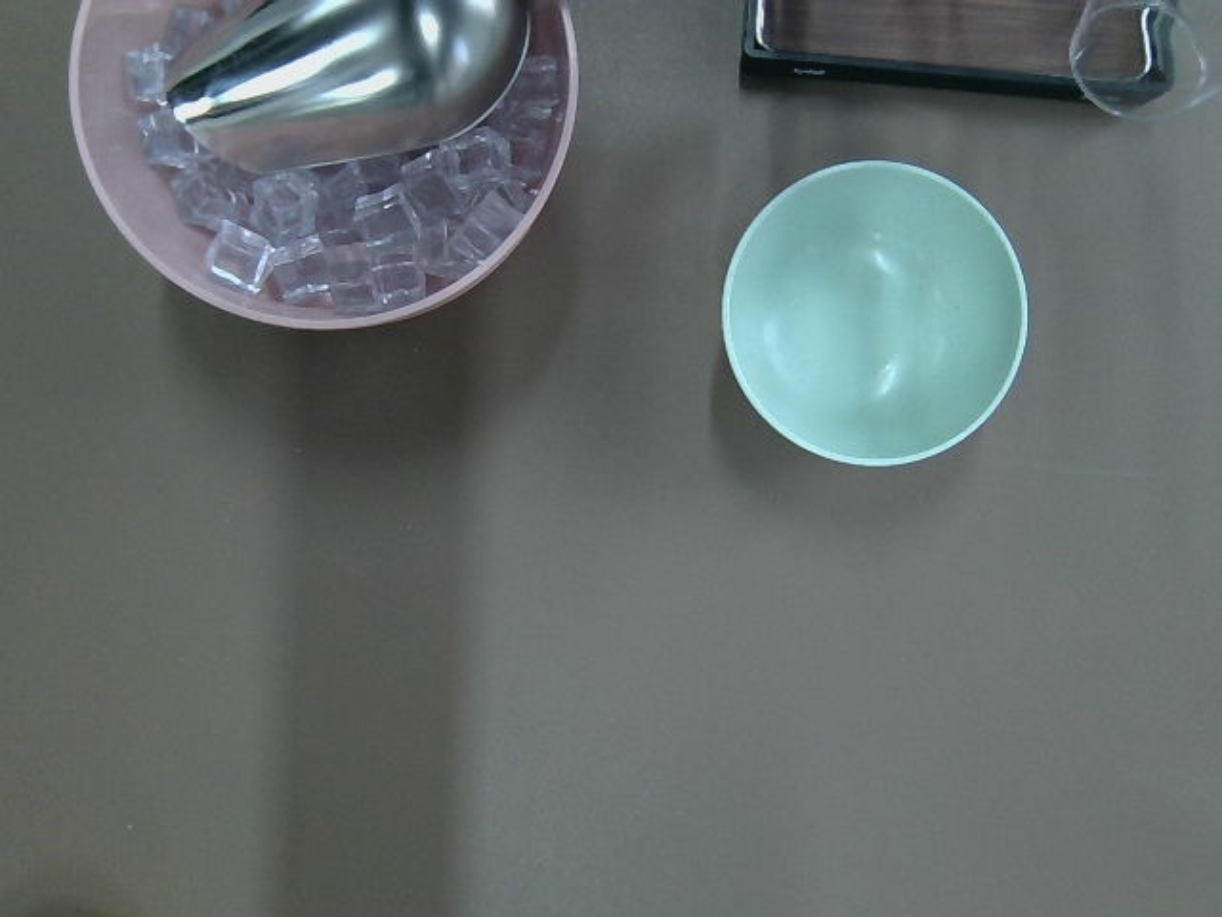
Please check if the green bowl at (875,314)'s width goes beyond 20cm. Nope.
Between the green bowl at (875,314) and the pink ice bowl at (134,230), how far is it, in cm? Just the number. 33.2
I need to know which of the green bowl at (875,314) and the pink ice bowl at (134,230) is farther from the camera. green bowl
